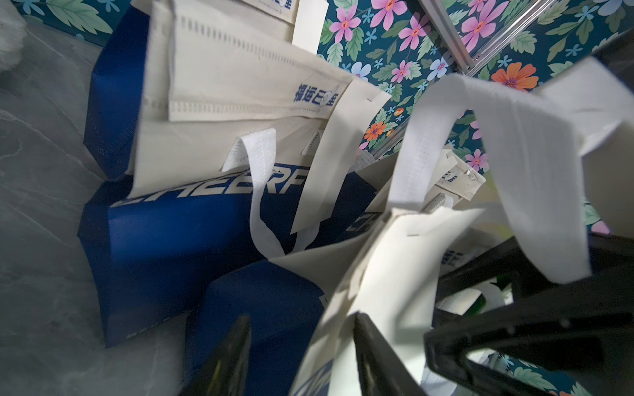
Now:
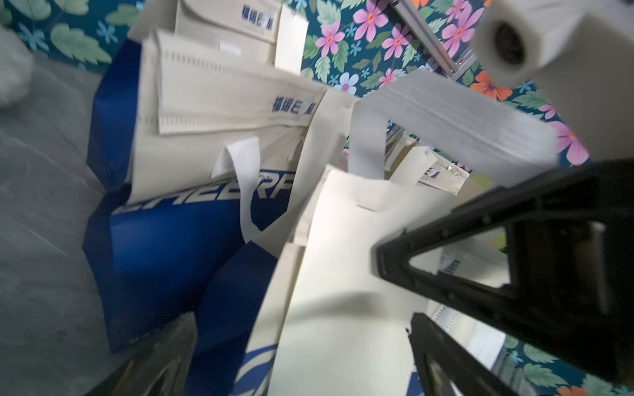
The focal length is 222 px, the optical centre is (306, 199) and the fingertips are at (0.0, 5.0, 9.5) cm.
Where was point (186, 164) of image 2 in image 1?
[195, 156]
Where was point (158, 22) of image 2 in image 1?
out of view
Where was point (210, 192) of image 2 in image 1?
[218, 186]
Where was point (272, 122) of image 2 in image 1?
[292, 113]
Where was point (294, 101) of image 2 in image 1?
[317, 90]
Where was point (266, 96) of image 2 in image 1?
[289, 83]
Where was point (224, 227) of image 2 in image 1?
[229, 222]
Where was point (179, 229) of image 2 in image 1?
[182, 223]
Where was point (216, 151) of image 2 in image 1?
[230, 143]
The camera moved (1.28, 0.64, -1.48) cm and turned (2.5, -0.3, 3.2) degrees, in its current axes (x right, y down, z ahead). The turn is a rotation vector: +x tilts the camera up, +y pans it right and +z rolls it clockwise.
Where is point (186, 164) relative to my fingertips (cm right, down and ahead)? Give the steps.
Same point in image 1: (195, 156)
Lens distortion: small
Corrected for the turn = (195, 156) rotated by (-2.5, 0.3, -3.2) degrees = (195, 172)
Shift in x = 195 - 186 = 9 px, too small to triangulate
Estimated depth ≈ 12.8 cm
Right of the camera = (x - centre x) · depth / focal length = (186 - 306) · 12.8 / 222 = -6.9 cm
Down from the camera = (y - centre y) · depth / focal length = (164 - 199) · 12.8 / 222 = -2.0 cm
Offset = (right, down, depth) - fingertips = (-6.9, -2.0, 12.8) - (0.0, 5.0, 9.5) = (-6.9, -7.0, 3.3) cm
Between the fingers? no
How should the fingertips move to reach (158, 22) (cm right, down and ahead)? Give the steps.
Same point in image 1: out of view, so can't triangulate
Estimated depth ≈ 16.2 cm
Right of the camera ≈ -10.8 cm
Down from the camera ≈ -12.1 cm
Offset = (right, down, depth) - fingertips = (-10.8, -12.1, 16.2) - (0.0, 5.0, 9.5) = (-10.8, -17.1, 6.7) cm
Between the fingers? no
